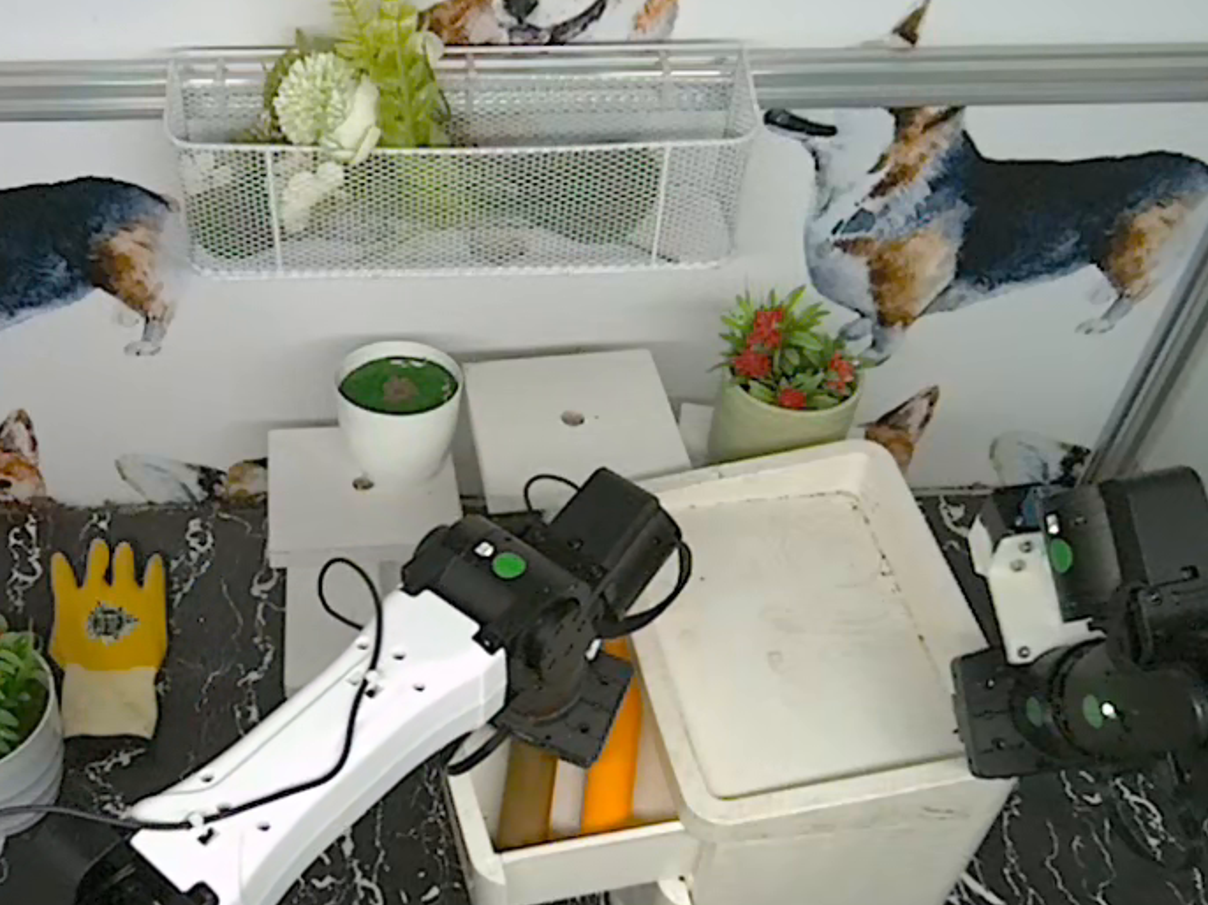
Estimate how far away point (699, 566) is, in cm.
87.0
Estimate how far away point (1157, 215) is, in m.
1.06
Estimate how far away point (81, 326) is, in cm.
111.2
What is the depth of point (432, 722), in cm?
58.5
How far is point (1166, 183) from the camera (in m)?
1.04
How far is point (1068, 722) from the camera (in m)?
0.61
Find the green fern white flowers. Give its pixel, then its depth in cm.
(372, 74), 82.7 cm
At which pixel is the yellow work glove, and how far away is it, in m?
(108, 620), 1.132 m
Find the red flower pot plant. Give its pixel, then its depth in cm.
(786, 374), 95.0 cm
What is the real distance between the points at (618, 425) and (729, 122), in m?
0.23
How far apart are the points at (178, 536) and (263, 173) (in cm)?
43.7
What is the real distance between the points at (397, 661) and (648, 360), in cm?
52.5
